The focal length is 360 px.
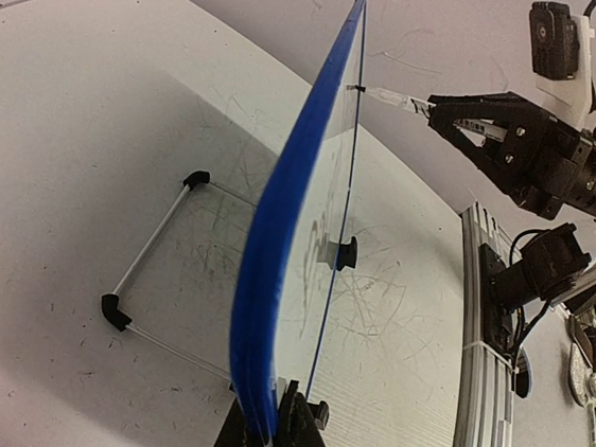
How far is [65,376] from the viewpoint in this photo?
16.7 centimetres

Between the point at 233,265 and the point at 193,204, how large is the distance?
0.202ft

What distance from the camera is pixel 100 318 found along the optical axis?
19.9 cm

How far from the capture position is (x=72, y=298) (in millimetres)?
195

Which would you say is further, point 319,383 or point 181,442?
point 319,383

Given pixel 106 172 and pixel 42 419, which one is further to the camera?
pixel 106 172

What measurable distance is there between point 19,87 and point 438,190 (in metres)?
0.633

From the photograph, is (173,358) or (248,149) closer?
(173,358)

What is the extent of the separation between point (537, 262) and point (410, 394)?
25.4 centimetres

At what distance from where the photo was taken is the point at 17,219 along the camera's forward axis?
195mm

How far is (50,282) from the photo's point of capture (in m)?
0.190

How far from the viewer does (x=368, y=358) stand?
12.08 inches

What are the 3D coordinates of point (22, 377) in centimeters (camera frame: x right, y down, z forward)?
(-15.5, 8.9, 15.1)

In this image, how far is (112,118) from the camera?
29.0 centimetres

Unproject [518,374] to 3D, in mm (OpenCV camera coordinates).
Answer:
(317, 213, 421)

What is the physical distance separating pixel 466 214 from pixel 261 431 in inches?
24.81

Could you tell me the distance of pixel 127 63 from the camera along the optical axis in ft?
1.120
